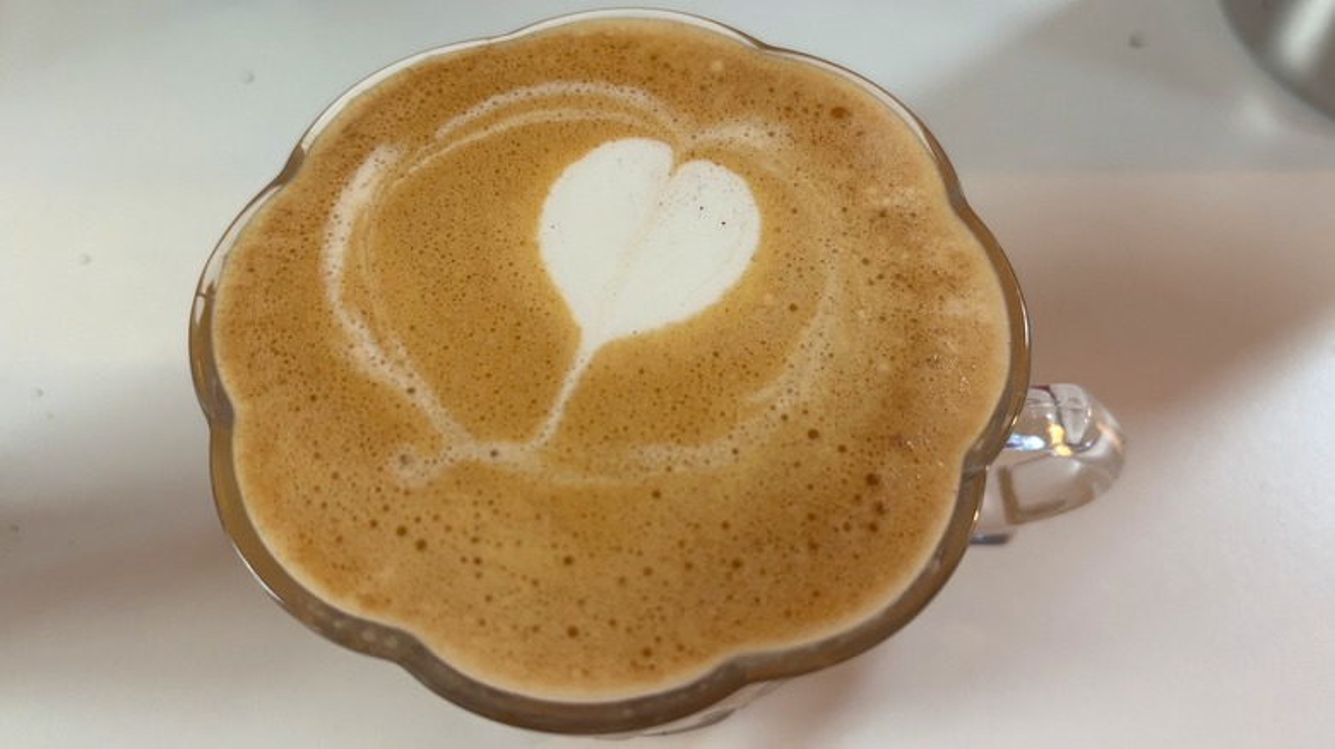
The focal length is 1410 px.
please estimate depth for the glass mug handle
Report lengths in centimetres. Round it. approximately 18 centimetres
